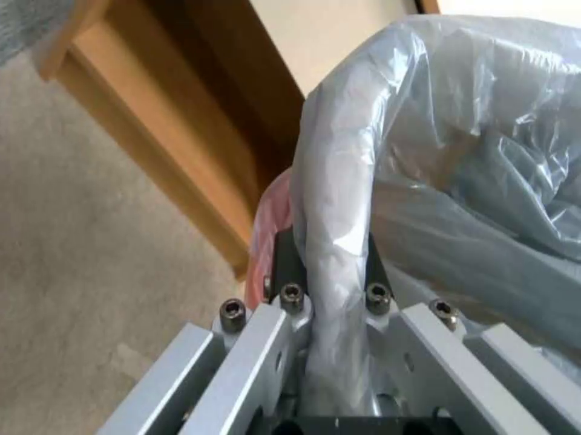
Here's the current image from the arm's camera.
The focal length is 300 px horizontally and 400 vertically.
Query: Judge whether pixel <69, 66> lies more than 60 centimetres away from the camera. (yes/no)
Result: no
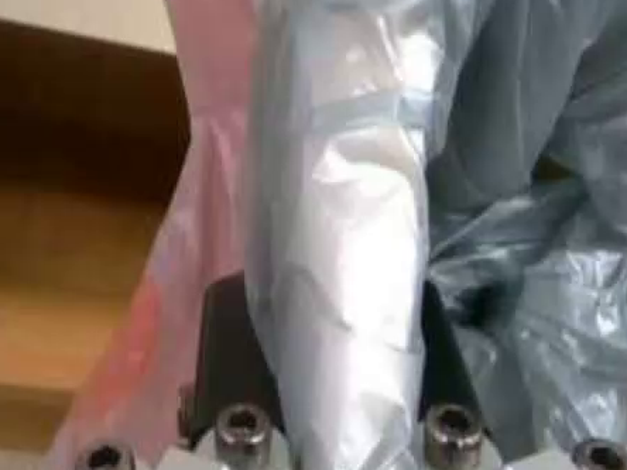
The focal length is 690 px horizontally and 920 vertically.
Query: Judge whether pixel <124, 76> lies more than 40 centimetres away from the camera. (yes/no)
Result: yes
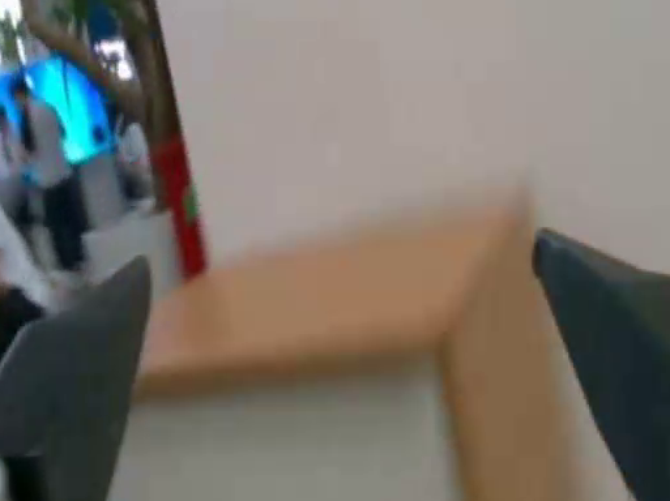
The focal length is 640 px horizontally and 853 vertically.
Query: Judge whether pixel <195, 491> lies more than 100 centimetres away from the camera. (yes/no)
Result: no
